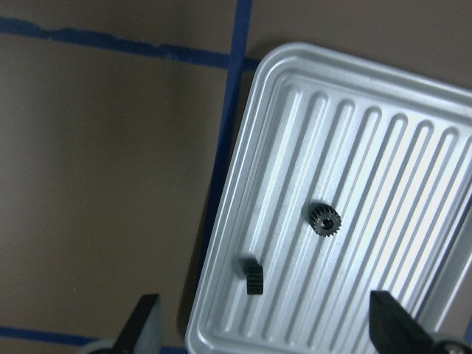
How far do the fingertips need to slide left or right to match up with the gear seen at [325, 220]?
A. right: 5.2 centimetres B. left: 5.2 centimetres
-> A
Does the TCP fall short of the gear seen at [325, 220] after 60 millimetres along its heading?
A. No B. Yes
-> B
